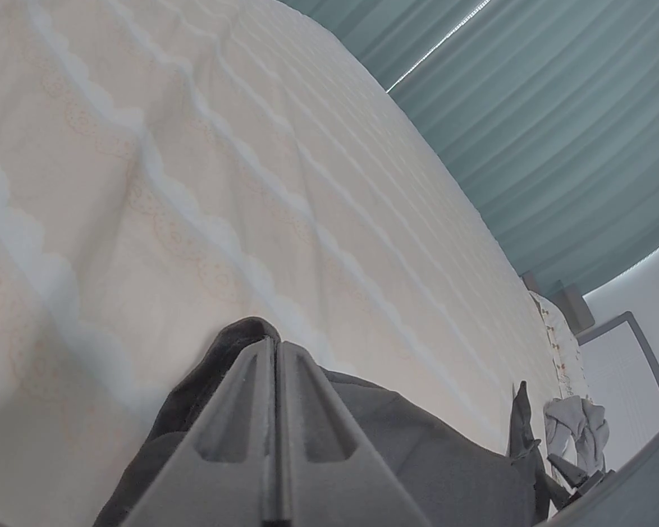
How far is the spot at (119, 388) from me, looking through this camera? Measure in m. 0.082 meters
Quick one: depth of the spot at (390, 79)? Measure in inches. 48.0 inches
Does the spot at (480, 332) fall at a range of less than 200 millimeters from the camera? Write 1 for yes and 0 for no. 0
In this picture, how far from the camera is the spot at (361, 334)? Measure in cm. 19.8 centimeters
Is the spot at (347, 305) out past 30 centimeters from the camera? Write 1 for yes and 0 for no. 0
